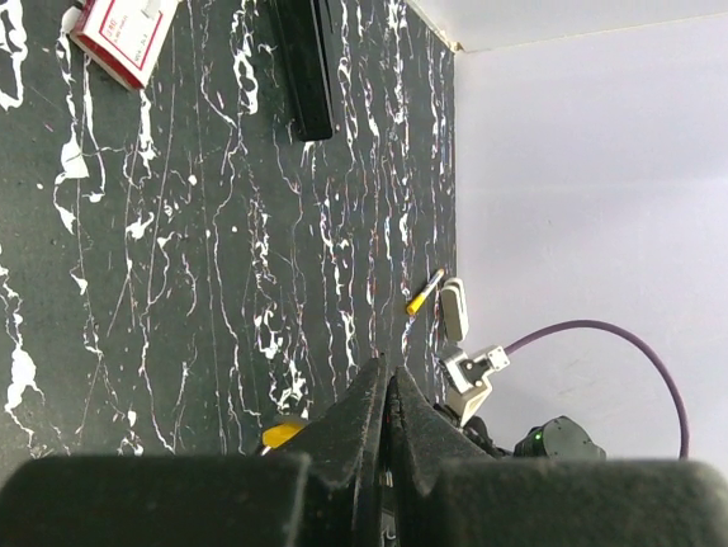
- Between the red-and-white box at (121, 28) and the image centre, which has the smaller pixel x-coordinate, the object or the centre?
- the object
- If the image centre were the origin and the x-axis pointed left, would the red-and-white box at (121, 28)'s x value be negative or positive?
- positive
